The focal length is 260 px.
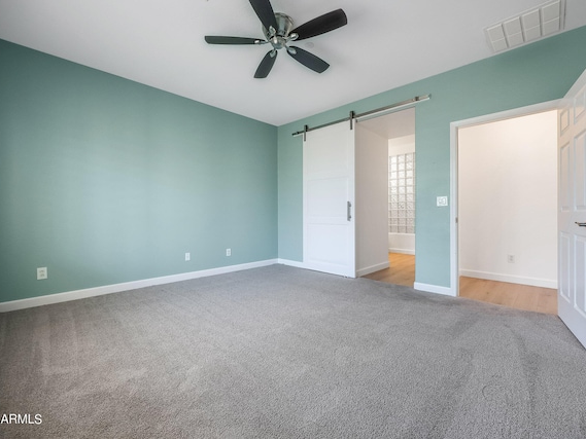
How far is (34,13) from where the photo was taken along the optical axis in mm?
2329

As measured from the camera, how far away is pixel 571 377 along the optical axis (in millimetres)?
1526

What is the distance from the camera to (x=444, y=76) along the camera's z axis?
126 inches

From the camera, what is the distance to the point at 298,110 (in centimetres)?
446

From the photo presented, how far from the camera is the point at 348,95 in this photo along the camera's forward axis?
3.86 meters

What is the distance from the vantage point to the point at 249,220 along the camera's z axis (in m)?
4.82

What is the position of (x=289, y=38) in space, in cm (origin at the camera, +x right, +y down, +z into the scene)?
(-2, -156, 228)

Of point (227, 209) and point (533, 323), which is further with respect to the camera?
point (227, 209)

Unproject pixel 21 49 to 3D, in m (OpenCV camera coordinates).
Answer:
(-2.80, -1.75, 2.79)

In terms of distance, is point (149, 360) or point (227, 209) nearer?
point (149, 360)

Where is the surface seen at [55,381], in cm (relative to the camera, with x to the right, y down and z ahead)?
(-137, 94, 155)

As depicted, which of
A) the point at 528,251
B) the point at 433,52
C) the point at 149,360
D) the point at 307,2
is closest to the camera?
the point at 149,360

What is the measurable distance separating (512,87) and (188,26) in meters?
3.28

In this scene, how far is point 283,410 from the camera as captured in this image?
1.30 m

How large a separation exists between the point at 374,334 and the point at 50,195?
3598mm

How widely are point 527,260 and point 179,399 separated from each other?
4.49 meters

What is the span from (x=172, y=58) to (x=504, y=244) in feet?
16.5

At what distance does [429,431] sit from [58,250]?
372cm

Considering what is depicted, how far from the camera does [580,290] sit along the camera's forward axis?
6.35 feet

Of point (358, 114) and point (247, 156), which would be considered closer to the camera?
point (358, 114)

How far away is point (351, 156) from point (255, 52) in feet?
6.66

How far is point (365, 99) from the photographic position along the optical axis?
12.9 feet

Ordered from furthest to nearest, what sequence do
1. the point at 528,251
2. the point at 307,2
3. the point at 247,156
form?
the point at 247,156 > the point at 528,251 > the point at 307,2
